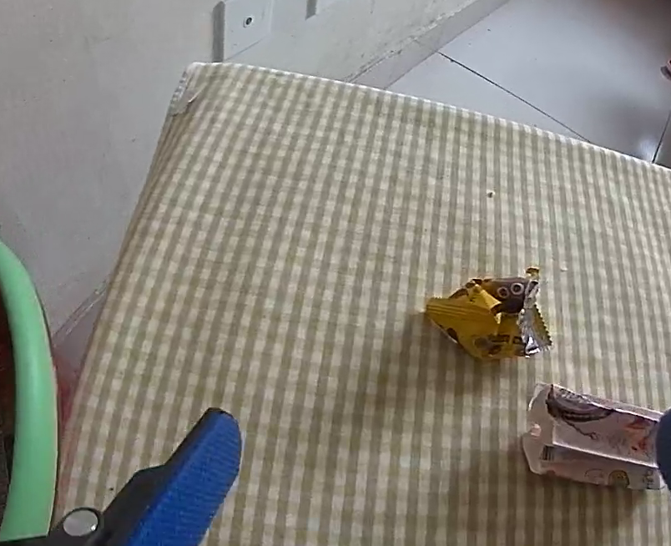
- From this vantage point, how far off is the point at <51, 412>?
- 213 millimetres.
- At what distance from the camera does the point at <510, 348> appear?
- 258 millimetres.
- Can you tell how far the point at <665, 75> is from the camera?
- 1284 millimetres.
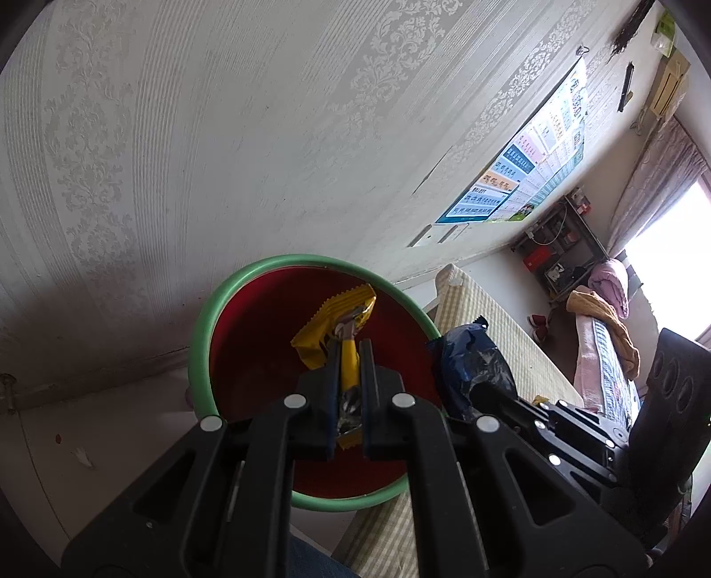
- From this vantage point, how far off is the point at <265, 172>?
- 264 millimetres.
- At what distance from the camera does the point at <402, 174> appear?
- 407 millimetres.
- Can you tell how far the point at <167, 378> is from the camera?
- 498 millimetres.
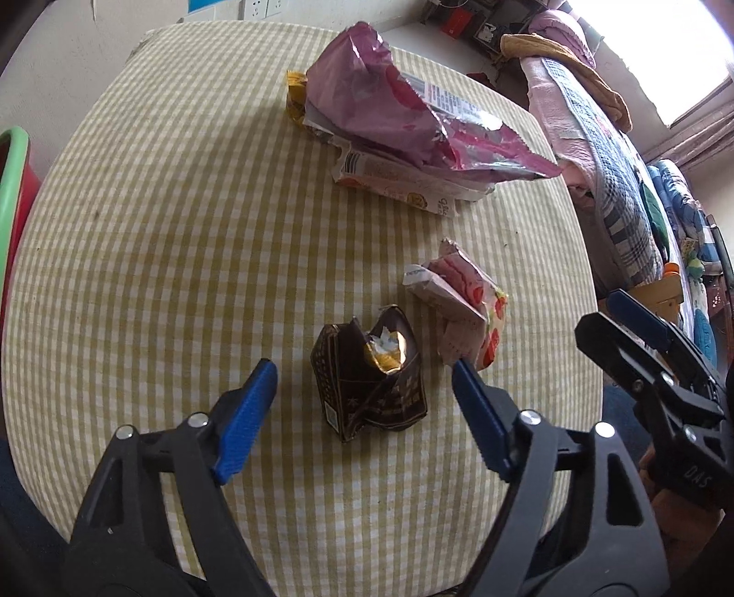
- From this vantage point, how far off is the point at <581, 144>?
- 329 millimetres.
- At what distance from the camera does the point at <568, 235> appear?
- 249 millimetres.
- Can you tell how far the point at <433, 378> is from the camera?
- 154 millimetres.
